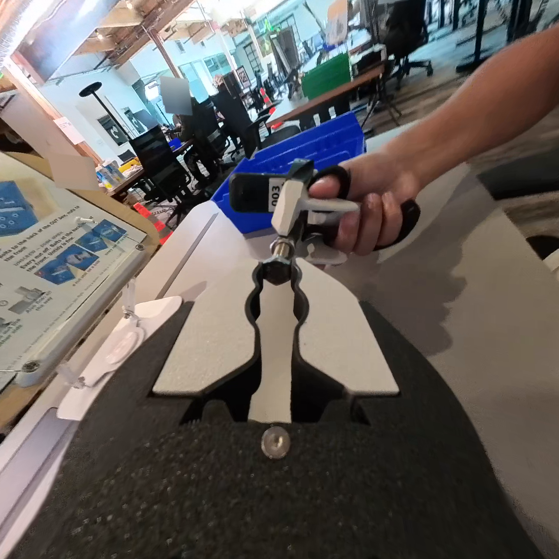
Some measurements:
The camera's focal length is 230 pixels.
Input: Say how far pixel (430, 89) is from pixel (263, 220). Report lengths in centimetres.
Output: About 350.1 centimetres apart.
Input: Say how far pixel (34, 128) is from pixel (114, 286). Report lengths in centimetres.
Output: About 658.9 centimetres apart.
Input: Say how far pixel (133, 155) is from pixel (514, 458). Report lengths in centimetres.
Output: About 629.6 centimetres apart.
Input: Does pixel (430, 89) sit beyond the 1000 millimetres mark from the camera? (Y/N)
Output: Y.
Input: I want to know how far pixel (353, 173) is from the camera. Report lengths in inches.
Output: Estimated at 8.5 inches.
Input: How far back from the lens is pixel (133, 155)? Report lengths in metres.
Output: I'd estimate 4.866 metres.
